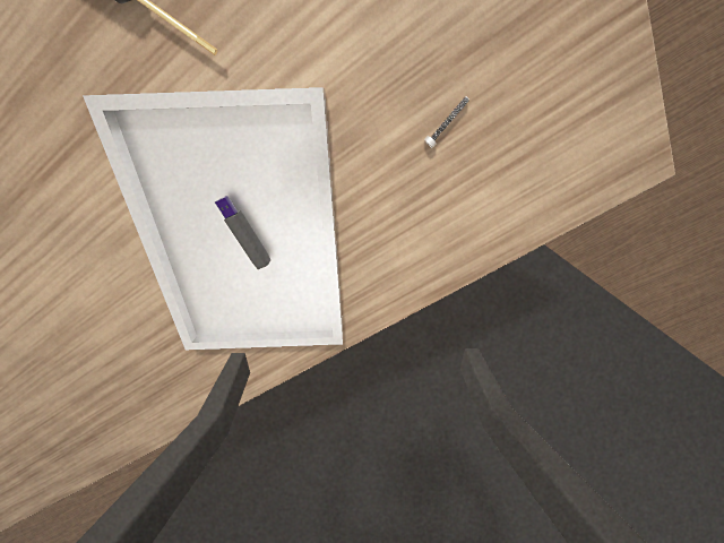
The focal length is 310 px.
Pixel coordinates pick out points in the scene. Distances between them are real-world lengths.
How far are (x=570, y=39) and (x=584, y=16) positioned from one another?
0.035 ft

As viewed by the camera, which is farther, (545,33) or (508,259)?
(508,259)

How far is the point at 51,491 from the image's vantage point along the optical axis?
1.228 ft

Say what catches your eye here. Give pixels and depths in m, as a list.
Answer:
- bolt (446, 122): 0.184 m
- plug (243, 233): 0.204 m
- tray (261, 181): 0.200 m

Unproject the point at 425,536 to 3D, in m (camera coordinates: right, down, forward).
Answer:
(0.071, 0.295, 0.341)

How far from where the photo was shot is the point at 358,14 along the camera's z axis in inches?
6.40

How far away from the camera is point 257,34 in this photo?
16.6cm

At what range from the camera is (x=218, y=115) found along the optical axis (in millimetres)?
181

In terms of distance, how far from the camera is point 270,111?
0.593 feet

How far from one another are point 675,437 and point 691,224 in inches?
45.01

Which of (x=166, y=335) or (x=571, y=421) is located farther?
(x=571, y=421)

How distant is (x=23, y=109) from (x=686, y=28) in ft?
4.221

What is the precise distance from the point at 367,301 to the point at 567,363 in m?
0.311

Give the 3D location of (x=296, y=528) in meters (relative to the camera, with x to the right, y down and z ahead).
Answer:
(-0.093, 0.367, 0.437)

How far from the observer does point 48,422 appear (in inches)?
12.34

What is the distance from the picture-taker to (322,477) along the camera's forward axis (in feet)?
1.561

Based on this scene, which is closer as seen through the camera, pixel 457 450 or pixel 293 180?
pixel 293 180

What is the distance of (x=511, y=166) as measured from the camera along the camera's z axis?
20.2 cm
